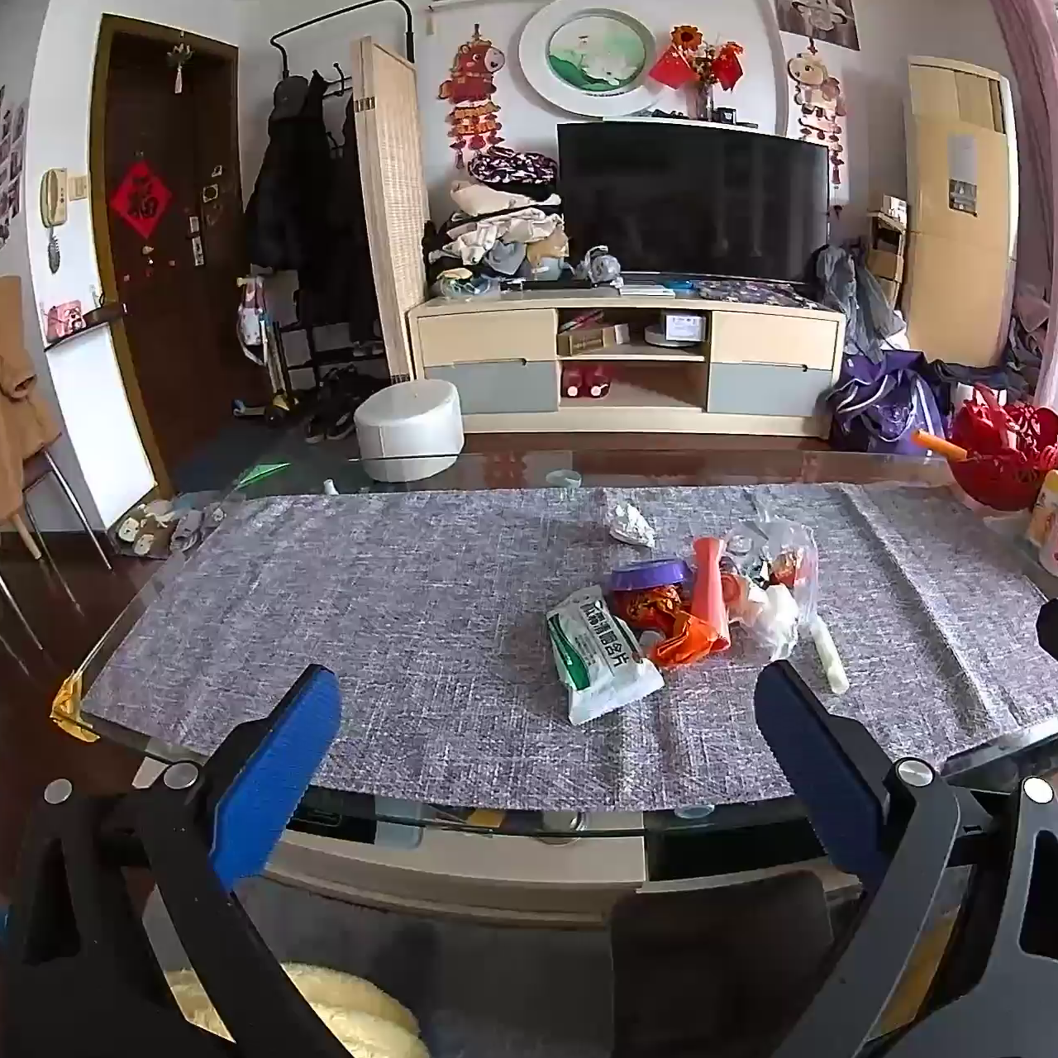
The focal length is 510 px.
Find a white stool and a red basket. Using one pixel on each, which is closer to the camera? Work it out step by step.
White stool: pixel (410, 426), depth ~ 131.0 cm
Red basket: pixel (979, 430), depth ~ 52.3 cm
Compare the depths: 52.3 < 131.0
Closer to the camera: red basket
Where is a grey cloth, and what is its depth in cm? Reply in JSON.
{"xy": [424, 598], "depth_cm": 45.7}
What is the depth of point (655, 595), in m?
0.389
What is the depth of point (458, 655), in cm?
39.4
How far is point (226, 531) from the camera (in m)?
0.574
